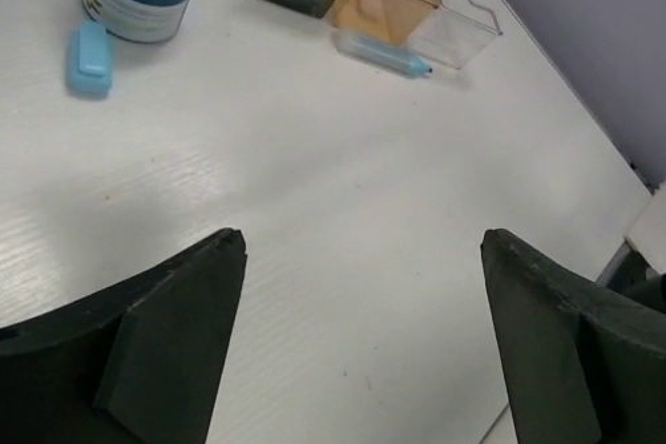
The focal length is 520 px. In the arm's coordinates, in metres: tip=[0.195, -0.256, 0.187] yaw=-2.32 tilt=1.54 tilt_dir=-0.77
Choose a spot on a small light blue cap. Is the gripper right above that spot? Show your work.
Small light blue cap: pixel (88, 68)
Where the gripper would land: (196, 385)
Error right in the image ≈ -0.105 m
Error up in the image ≈ 0.159 m
Image right, in the arm's axes = (cos(yaw), sin(yaw)) = (cos(-2.32), sin(-2.32)) = (-0.681, -0.732)
Image up, in the arm's axes = (-sin(yaw), cos(yaw)) = (0.732, -0.681)
Move = error right × image right + error up × image up = -0.105 × (-0.681, -0.732) + 0.159 × (0.732, -0.681) = (0.188, -0.031) m
New position = tip + move = (0.195, -0.256) + (0.188, -0.031) = (0.383, -0.287) m
Length of the move = √(0.188² + (-0.031)²) = 0.191 m
Lined up (within 0.02 m)? 0.191 ≥ 0.02, so no
